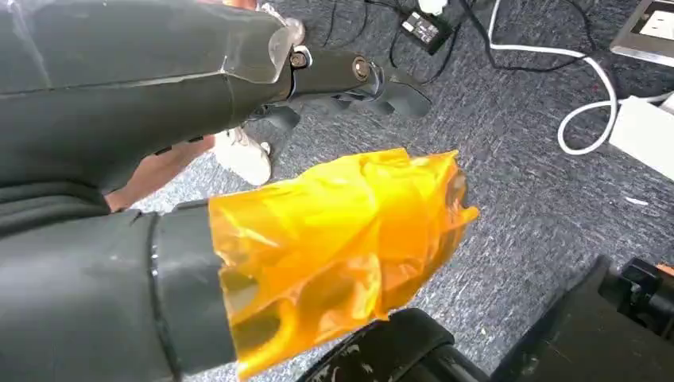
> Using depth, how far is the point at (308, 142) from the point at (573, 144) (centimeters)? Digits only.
67
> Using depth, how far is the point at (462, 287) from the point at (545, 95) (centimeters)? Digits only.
43
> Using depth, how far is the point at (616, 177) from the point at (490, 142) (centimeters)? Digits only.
23
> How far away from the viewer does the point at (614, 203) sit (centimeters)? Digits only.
60
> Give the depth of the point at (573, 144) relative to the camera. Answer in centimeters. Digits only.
65
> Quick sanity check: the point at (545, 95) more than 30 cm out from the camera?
yes
